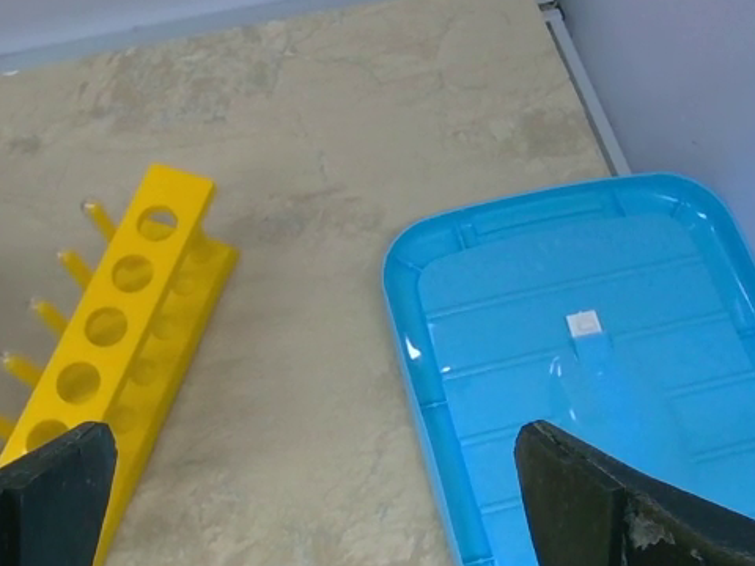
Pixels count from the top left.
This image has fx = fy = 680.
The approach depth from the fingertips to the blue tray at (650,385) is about 0.169 m.
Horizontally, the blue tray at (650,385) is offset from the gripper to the right.
